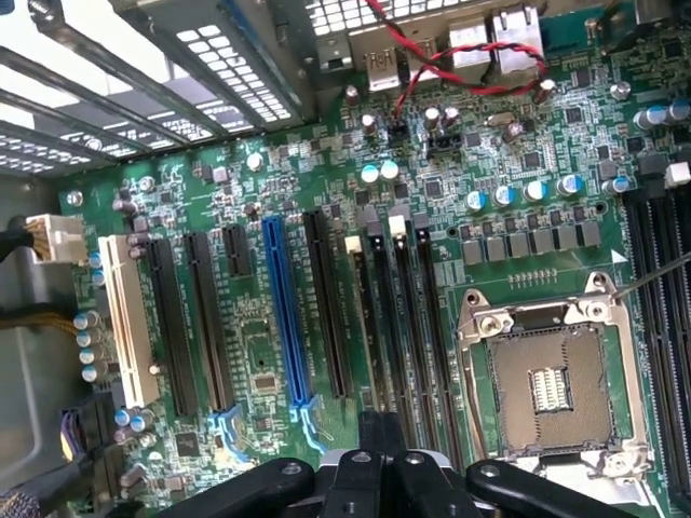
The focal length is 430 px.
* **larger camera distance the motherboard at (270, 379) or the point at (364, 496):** motherboard at (270, 379)
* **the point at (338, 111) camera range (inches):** 8.1
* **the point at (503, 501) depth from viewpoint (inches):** 3.3
